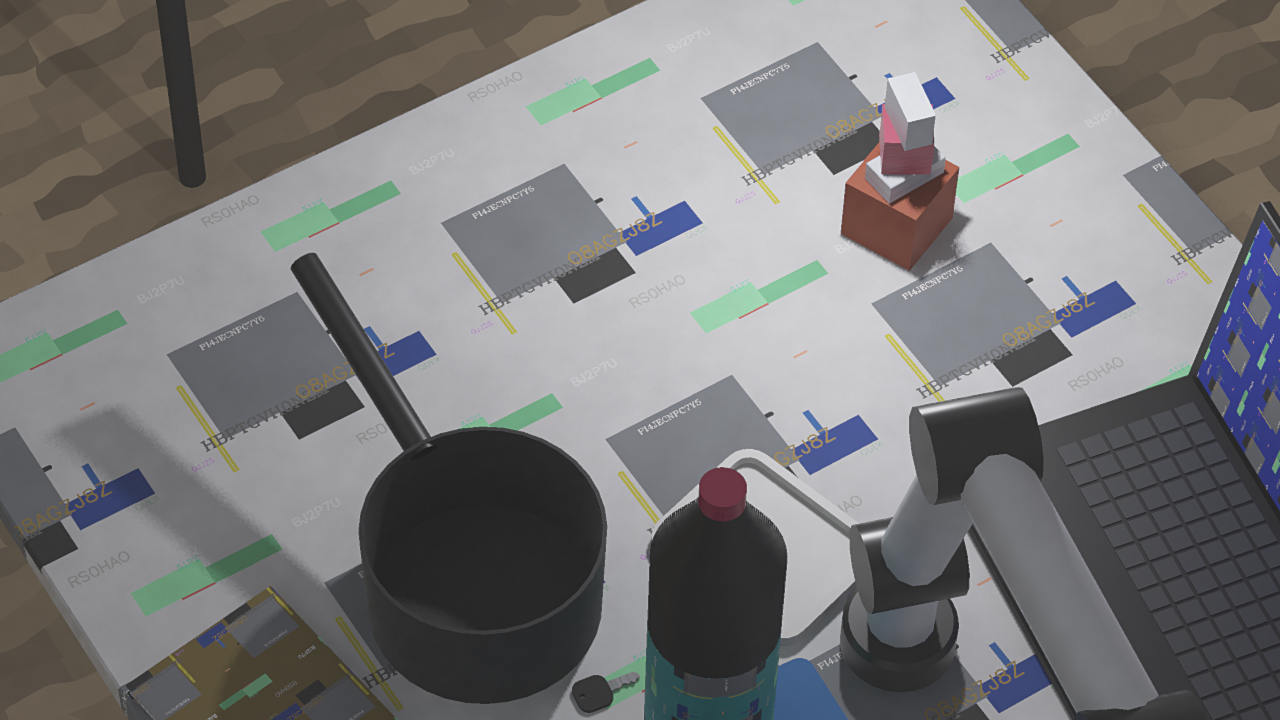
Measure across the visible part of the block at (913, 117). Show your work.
Physical size: about 5.5 cm
Endpoints: (894, 77), (926, 145)
Size in the image = sqrt((926 - 894)^2 + (145 - 77)^2) = 75 px
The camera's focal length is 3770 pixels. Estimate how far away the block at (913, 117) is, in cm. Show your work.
Depth = focal length * physical size / size in the image = 3770 * 5.5 / 75 = 276.5 cm
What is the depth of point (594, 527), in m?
2.621
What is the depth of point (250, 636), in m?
2.618
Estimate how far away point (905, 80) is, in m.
2.743
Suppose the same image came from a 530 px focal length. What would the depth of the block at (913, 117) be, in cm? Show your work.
Depth = focal length * physical size / size in the image = 530 * 5.5 / 75 = 38.9 cm
